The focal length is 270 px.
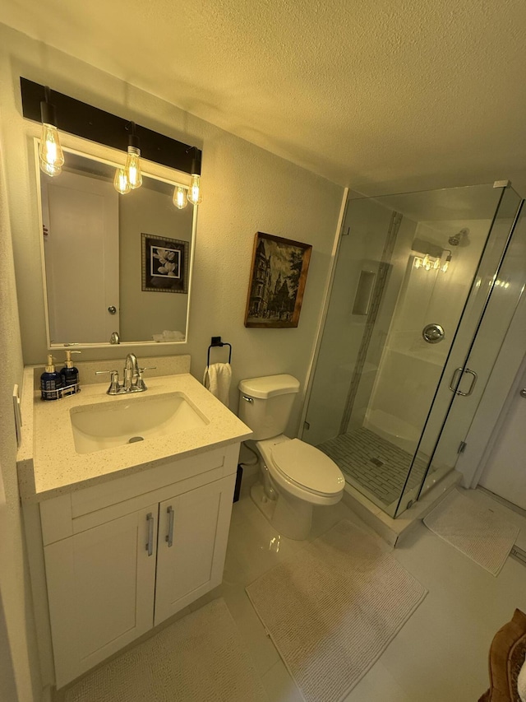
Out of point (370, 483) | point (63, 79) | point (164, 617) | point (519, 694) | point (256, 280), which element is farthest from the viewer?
point (370, 483)

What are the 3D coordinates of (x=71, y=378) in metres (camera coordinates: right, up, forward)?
(-0.81, -0.12, 1.16)

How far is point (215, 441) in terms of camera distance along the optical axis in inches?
39.4

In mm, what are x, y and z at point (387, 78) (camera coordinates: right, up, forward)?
(401, 876, 882)

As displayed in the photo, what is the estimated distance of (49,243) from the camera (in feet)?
3.50

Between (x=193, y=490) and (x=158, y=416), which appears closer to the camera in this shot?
(x=193, y=490)

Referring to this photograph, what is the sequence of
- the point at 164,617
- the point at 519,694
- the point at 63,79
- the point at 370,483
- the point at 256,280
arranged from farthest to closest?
the point at 370,483 → the point at 256,280 → the point at 164,617 → the point at 63,79 → the point at 519,694

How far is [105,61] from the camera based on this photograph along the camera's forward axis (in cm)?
97

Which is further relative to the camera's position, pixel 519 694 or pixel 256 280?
pixel 256 280

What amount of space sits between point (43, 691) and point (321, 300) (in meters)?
2.23

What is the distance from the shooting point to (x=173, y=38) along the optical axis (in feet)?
2.76

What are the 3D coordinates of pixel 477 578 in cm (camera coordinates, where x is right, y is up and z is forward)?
(122, -129, 156)

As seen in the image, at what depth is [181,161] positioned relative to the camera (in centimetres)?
123

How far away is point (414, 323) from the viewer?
7.83ft

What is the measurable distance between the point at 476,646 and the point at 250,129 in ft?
8.58

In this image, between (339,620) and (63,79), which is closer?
(63,79)

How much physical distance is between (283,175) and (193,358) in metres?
1.16

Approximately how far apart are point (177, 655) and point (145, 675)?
122mm

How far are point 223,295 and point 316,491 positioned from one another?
1176 mm

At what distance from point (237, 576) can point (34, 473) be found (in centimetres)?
121

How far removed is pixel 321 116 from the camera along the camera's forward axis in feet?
3.70

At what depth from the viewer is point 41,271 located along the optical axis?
107cm

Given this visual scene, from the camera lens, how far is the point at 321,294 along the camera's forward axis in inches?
80.1
